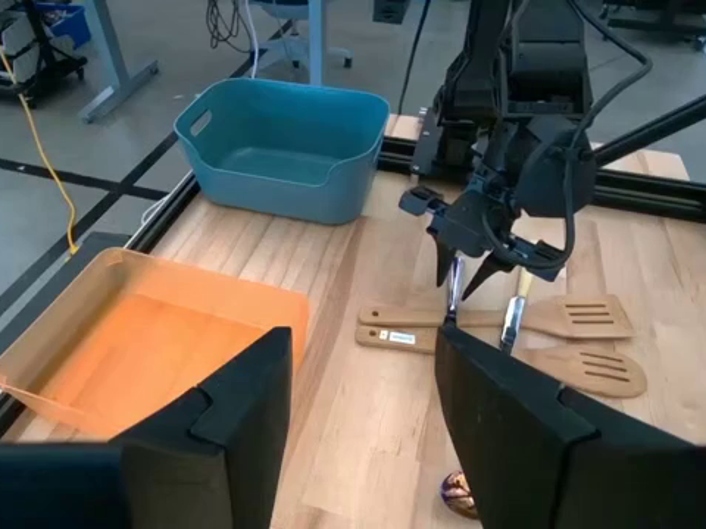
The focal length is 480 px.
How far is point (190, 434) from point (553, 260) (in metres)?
0.469

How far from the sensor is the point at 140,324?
1.745 ft

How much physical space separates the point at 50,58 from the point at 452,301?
2.995 m

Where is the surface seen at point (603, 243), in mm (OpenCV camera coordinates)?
(338, -29, 664)

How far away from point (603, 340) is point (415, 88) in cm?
251.3

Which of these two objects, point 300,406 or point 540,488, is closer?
point 540,488

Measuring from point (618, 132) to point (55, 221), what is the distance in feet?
9.148

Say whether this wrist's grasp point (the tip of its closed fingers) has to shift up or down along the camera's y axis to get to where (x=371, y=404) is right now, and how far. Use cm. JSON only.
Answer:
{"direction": "down", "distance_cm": 12.0}

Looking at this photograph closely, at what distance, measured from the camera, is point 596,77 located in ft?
10.068

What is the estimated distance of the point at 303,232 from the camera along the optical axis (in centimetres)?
65.4

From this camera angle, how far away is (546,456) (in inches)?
2.56

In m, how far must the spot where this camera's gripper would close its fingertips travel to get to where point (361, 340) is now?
0.422

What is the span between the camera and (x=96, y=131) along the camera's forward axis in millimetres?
2426

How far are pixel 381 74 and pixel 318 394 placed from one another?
2.782 metres

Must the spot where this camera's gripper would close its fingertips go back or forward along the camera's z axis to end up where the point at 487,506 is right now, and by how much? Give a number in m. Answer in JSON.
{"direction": "back", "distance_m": 0.028}

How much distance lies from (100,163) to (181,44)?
4.842 ft

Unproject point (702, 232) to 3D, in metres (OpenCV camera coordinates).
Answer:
(0.483, -0.044, 0.686)

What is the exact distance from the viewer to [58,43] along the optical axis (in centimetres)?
272.5

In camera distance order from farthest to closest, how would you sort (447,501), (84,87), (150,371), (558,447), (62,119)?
(84,87)
(62,119)
(150,371)
(447,501)
(558,447)

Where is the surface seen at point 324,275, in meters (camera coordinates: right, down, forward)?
(-0.037, 0.014, 0.601)

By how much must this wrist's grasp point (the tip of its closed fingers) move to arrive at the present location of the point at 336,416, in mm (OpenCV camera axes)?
(-20, 129, 355)

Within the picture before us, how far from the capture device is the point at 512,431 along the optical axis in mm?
74

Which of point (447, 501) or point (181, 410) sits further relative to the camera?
point (447, 501)

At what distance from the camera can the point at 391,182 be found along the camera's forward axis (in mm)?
744

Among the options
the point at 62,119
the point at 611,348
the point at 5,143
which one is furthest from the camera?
the point at 62,119

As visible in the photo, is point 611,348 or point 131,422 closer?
point 131,422

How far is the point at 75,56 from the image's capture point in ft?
9.186
